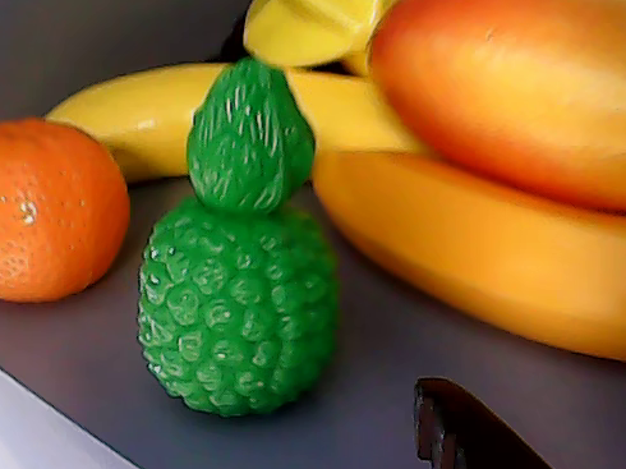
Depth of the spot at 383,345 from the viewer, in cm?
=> 20.2
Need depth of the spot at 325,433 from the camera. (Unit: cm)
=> 17.5
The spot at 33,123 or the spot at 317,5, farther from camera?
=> spot at 317,5
